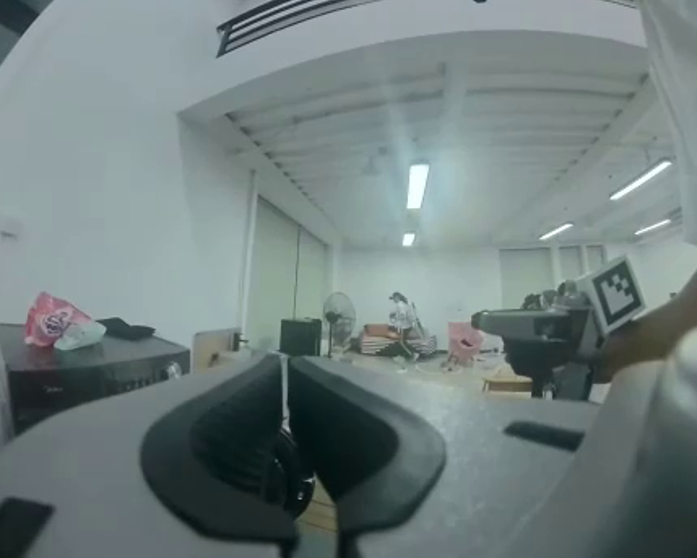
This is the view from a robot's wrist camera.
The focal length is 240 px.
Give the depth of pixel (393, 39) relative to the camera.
96 cm
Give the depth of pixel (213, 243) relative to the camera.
189 cm
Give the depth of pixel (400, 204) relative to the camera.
398 cm
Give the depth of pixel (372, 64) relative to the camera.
112 cm
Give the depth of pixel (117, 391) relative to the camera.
48 cm
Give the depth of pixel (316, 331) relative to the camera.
314 cm
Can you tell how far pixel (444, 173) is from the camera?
297 cm
